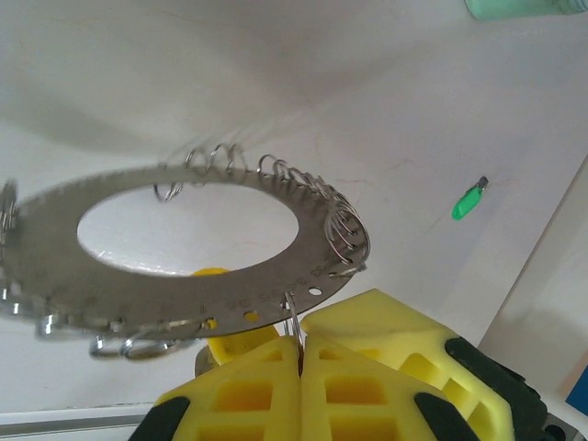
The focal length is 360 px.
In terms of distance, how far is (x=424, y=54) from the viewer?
30.1 centimetres

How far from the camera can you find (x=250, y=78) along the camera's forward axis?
22.4cm

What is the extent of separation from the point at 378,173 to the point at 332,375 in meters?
0.268

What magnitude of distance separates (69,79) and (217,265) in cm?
14.4

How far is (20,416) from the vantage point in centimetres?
22.0

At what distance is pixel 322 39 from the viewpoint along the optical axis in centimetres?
24.2

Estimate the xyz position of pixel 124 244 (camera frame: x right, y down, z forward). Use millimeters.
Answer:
(-103, 15, 218)

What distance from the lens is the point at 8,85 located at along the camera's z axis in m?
0.162

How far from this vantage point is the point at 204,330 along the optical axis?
0.093m

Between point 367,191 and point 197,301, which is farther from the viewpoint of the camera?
point 367,191

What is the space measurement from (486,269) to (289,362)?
0.529 m

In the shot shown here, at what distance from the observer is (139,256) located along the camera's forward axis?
0.739ft

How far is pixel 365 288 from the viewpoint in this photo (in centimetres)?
37.1

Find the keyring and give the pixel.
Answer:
(50,230)

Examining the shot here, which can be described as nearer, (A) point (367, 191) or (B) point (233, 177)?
(B) point (233, 177)

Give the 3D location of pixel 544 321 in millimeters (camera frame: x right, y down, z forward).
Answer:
(434, 176, 621)

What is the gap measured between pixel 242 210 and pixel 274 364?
0.187m
